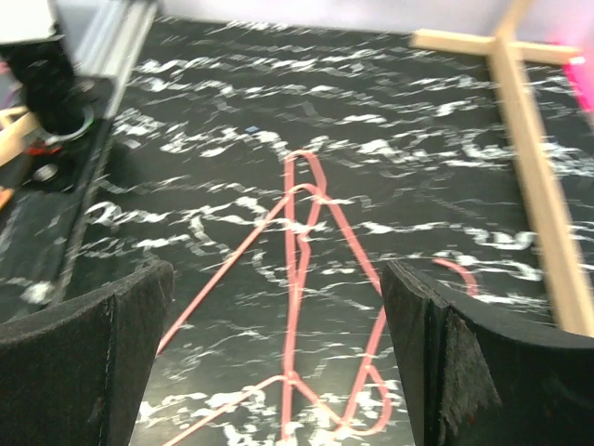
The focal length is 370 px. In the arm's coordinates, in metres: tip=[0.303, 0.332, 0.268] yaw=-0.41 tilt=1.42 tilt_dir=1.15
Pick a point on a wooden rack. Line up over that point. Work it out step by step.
Wooden rack: pixel (566, 278)
Going straight down, the gripper lands at: (267, 370)
Gap right in the image ~ 0.320 m
Gap up in the image ~ 0.086 m
Image right, in the arm's axes = (cos(yaw), sin(yaw)) = (cos(-0.41), sin(-0.41)) = (0.917, -0.399)
Image up, in the arm's axes = (-sin(yaw), cos(yaw)) = (0.399, 0.917)
Move = gap right * image right + gap up * image up = 0.320 * (0.917, -0.399) + 0.086 * (0.399, 0.917) = (0.328, -0.049) m
Target = tip + move = (0.303, 0.332) + (0.328, -0.049) = (0.631, 0.283) m
Distance to move = sqrt(0.328**2 + (-0.049)**2) = 0.332 m
Lined up before moving (within 0.02 m)? 0.332 >= 0.02, so no
